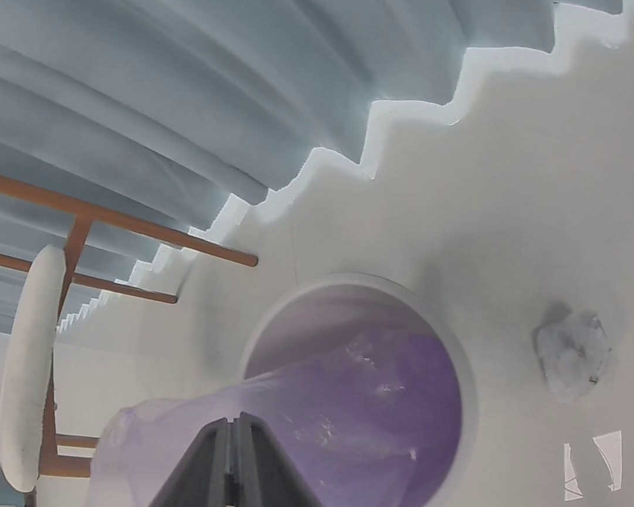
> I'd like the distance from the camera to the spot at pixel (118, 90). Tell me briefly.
14.7in, roughly.
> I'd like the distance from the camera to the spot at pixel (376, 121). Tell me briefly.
23.2in, roughly.
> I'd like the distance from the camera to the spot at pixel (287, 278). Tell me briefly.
24.5in, roughly.
